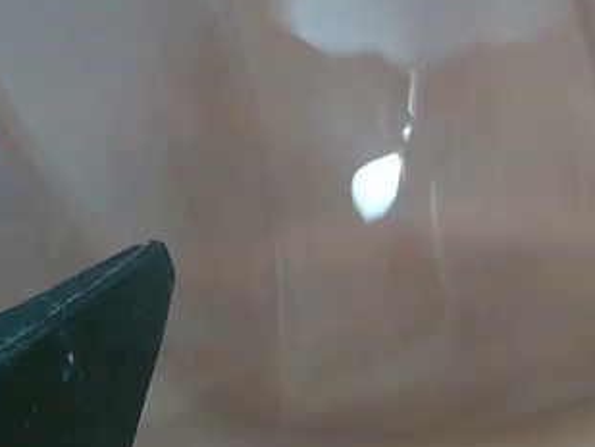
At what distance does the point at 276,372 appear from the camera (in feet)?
1.041

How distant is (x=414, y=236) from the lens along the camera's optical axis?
0.302 meters

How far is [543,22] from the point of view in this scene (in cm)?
28.5

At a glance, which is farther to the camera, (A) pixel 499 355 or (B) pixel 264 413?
(B) pixel 264 413

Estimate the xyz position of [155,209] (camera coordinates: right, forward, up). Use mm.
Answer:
(-58, 326, 7)

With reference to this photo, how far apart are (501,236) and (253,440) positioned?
0.130 metres

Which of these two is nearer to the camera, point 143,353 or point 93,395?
point 93,395

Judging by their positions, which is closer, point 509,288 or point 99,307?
point 99,307

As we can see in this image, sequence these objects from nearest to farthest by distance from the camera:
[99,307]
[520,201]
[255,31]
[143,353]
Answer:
1. [99,307]
2. [143,353]
3. [520,201]
4. [255,31]

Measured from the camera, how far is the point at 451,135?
296 millimetres

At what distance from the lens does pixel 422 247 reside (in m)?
0.301

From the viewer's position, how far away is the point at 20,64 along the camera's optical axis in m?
0.338

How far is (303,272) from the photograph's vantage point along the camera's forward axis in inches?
12.32

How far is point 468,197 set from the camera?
296 mm

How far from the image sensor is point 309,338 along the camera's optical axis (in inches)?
12.34

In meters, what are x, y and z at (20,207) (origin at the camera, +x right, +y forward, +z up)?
(-0.115, 0.340, 0.008)

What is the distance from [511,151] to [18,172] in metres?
0.207

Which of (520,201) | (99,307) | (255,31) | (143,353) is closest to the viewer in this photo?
(99,307)

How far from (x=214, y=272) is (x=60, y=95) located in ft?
0.330

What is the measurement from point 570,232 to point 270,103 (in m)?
0.133

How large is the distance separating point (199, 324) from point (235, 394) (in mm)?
32

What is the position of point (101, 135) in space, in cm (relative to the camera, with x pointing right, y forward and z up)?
(-8.1, 33.1, 3.8)

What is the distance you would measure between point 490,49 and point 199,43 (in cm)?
12.1
